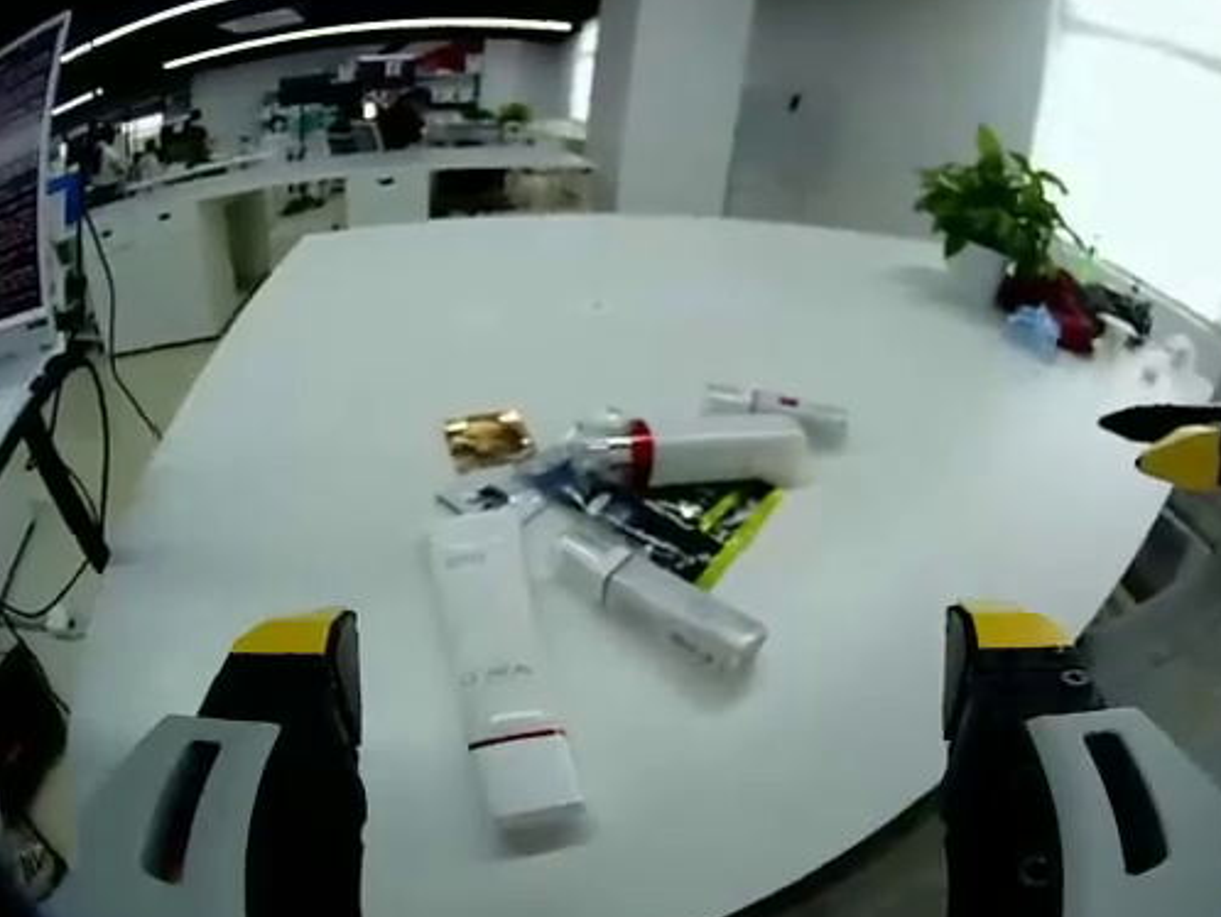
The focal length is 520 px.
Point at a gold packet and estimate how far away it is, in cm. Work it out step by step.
Pixel: (484, 440)
Edge pixels: (449, 446), (529, 431)
Size in pixels = √((529 - 449)² + (446 - 431)²) = 81 px
True size ≈ 6.3 cm
Distance = focal length · true size / size in pixels = 520 · 6.3 / 81 = 40.4 cm
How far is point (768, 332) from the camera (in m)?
0.630
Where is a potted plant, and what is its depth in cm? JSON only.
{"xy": [991, 207], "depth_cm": 83.3}
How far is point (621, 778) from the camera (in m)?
0.180
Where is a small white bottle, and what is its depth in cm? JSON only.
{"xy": [714, 633], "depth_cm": 22.6}
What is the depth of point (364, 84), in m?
3.541
